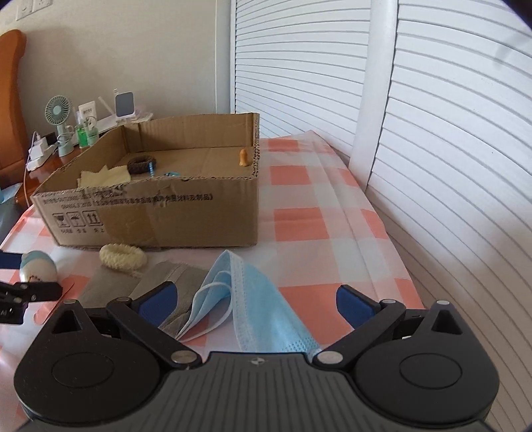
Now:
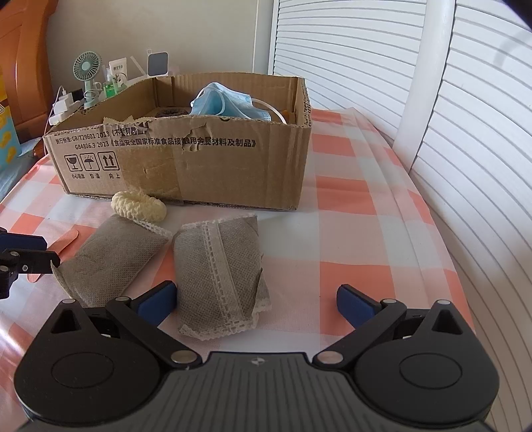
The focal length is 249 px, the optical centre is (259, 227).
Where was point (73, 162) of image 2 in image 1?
[61, 219]
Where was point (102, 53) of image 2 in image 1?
[71, 96]
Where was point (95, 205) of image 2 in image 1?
[85, 256]
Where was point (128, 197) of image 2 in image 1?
[114, 251]
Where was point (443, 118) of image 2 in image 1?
[392, 134]
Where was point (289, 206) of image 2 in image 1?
[249, 243]
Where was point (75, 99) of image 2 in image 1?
[49, 143]
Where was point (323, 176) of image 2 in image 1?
[280, 208]
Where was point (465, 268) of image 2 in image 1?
[429, 269]
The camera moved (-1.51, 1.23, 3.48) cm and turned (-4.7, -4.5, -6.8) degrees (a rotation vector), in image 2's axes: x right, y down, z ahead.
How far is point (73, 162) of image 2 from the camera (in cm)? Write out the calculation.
Same point in image 1: (61, 219)
Lens distortion: too large to triangulate
Depth by eye ≈ 17.7 cm
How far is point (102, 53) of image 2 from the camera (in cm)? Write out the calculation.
Same point in image 1: (71, 96)
Lens distortion: too large to triangulate
Depth by eye ≈ 60.9 cm
